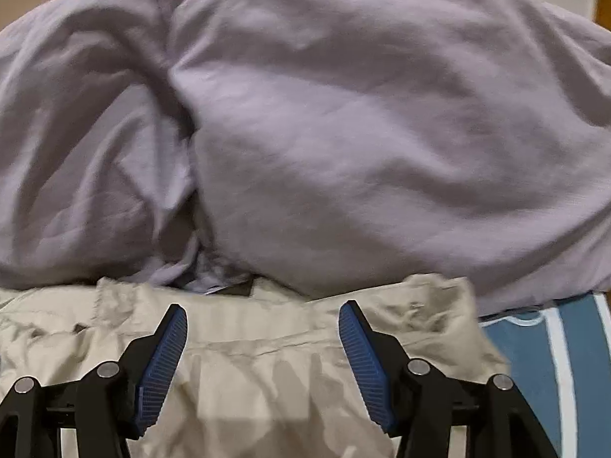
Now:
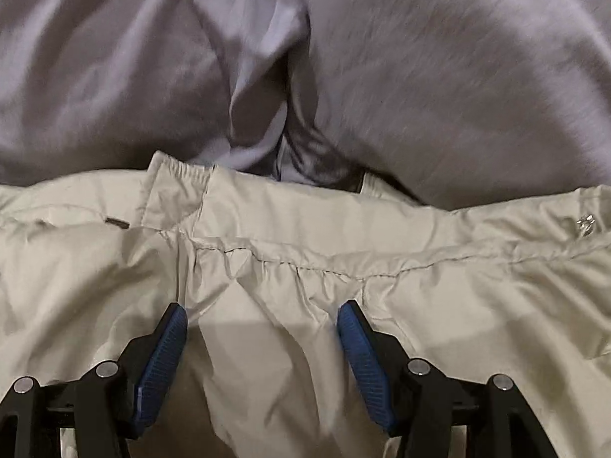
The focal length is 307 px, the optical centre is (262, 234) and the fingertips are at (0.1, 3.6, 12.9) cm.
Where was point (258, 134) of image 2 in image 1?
[180, 254]
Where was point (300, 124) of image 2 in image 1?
[206, 246]
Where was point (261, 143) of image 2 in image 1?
[183, 260]
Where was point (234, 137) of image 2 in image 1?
[164, 257]
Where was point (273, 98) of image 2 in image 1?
[186, 229]
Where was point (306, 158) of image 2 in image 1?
[216, 268]
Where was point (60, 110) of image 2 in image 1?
[39, 241]
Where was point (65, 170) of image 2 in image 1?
[45, 283]
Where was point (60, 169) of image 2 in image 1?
[41, 281]
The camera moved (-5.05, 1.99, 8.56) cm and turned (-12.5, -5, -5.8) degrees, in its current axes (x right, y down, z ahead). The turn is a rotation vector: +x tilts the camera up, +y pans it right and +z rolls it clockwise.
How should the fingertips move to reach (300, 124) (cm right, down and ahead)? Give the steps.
Match in image 1: (206, 246)
Lens distortion: small
With the camera's turn undone = (206, 246) rotated by (12.5, 5, 5.8) degrees = (235, 174)
Parallax in x = 235 - 300 = -65 px
Pixels from centre = 235 - 262 = -27 px
Depth = (focal length * move right - pixels from centre * move ahead) / parallax = (307 * (-5.05) - (-27) * 8.56) / (-65) = (-1550.35 - (-231.12)) / (-65) = -1319.23 / (-65) = 20.3 cm
Right of the camera ≈ 2.7 cm
Down from the camera ≈ -7.7 cm
From the fingertips = (right, down, depth) - fingertips = (2.7, -7.7, 20.3) - (0.1, 3.6, 12.9) = (2.6, -11.3, 7.4) cm
Between the fingers? no
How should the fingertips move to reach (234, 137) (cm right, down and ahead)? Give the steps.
Match in image 1: (164, 257)
Lens distortion: too large to triangulate
Depth ≈ 21.7 cm
Right of the camera ≈ -2.1 cm
Down from the camera ≈ -7.1 cm
From the fingertips = (right, down, depth) - fingertips = (-2.1, -7.1, 21.7) - (0.1, 3.6, 12.9) = (-2.2, -10.7, 8.8) cm
Between the fingers? no
